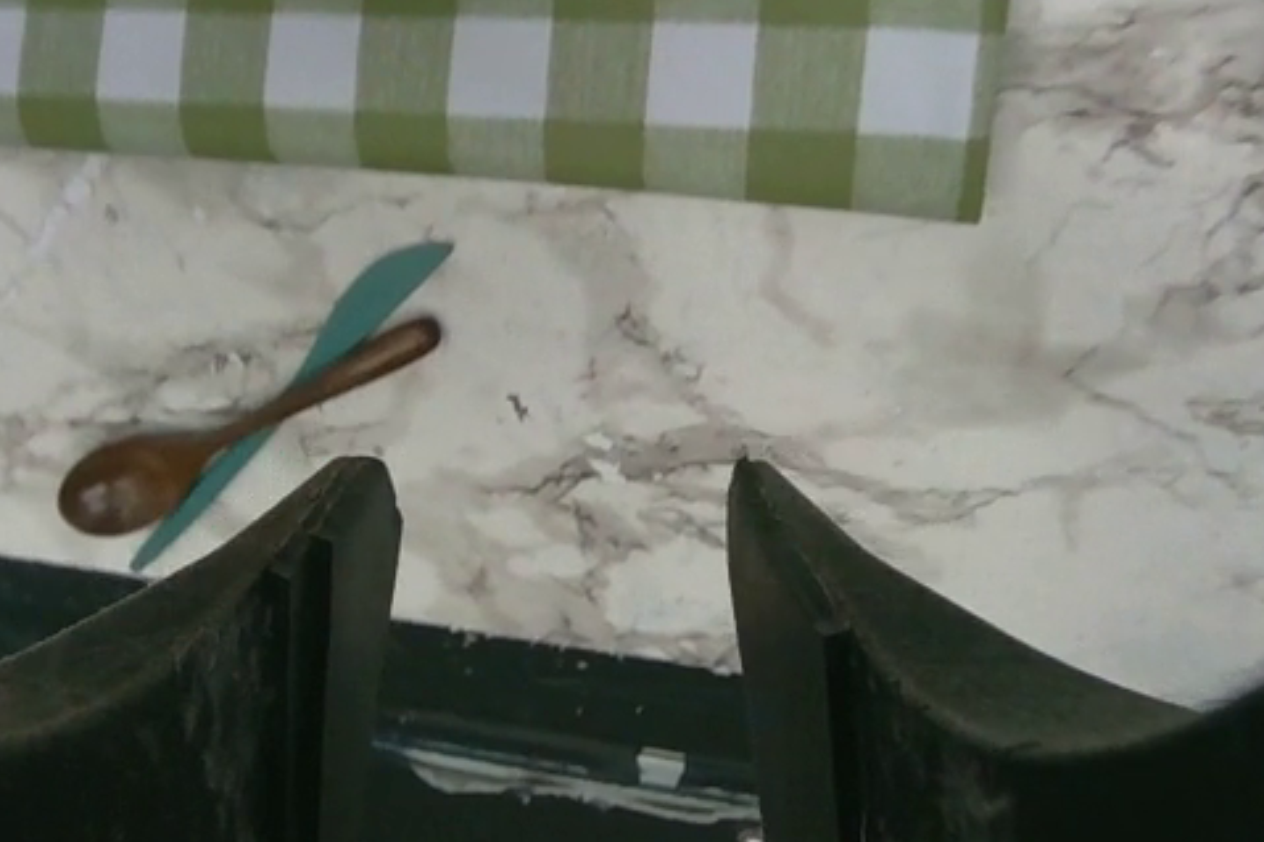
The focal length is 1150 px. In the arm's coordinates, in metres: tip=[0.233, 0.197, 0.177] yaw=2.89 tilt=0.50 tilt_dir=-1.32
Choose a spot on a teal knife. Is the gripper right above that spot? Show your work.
Teal knife: at (407, 265)
Where the gripper would land: (730, 165)
Error right in the picture ≈ -0.096 m
Error up in the picture ≈ -0.041 m
Picture right, in the arm's axes = (cos(yaw), sin(yaw)) = (cos(2.89), sin(2.89)) = (-0.969, 0.249)
Picture up, in the arm's axes = (-sin(yaw), cos(yaw)) = (-0.249, -0.969)
Move = error right × picture right + error up × picture up = -0.096 × (-0.969, 0.249) + (-0.041) × (-0.249, -0.969) = (0.103, 0.016) m
New position = tip + move = (0.233, 0.197) + (0.103, 0.016) = (0.336, 0.213) m
Distance to move = √(0.103² + 0.016²) = 0.104 m
Lined up (within 0.02 m)? 0.104 ≥ 0.02, so no
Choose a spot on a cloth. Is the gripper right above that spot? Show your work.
Cloth: at (726, 40)
Where the gripper would land: (730, 165)
Error right in the picture ≈ -0.002 m
Error up in the picture ≈ 0.028 m
Picture right, in the arm's axes = (cos(yaw), sin(yaw)) = (cos(2.89), sin(2.89)) = (-0.969, 0.249)
Picture up, in the arm's axes = (-sin(yaw), cos(yaw)) = (-0.249, -0.969)
Move = error right × picture right + error up × picture up = -0.002 × (-0.969, 0.249) + 0.028 × (-0.249, -0.969) = (-0.005, -0.028) m
New position = tip + move = (0.233, 0.197) + (-0.005, -0.028) = (0.228, 0.169) m
Distance to move = √((-0.005)² + (-0.028)²) = 0.028 m
Lined up (within 0.02 m)? 0.028 ≥ 0.02, so no
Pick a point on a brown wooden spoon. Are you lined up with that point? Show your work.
Brown wooden spoon: at (127, 481)
Where the gripper would land: (730, 165)
Error right in the picture ≈ -0.199 m
Error up in the picture ≈ -0.122 m
Picture right, in the arm's axes = (cos(yaw), sin(yaw)) = (cos(2.89), sin(2.89)) = (-0.969, 0.249)
Picture up, in the arm's axes = (-sin(yaw), cos(yaw)) = (-0.249, -0.969)
Move = error right × picture right + error up × picture up = -0.199 × (-0.969, 0.249) + (-0.122) × (-0.249, -0.969) = (0.223, 0.069) m
New position = tip + move = (0.233, 0.197) + (0.223, 0.069) = (0.456, 0.266) m
Distance to move = √(0.223² + 0.069²) = 0.233 m
Lined up (within 0.02 m)? 0.233 ≥ 0.02, so no
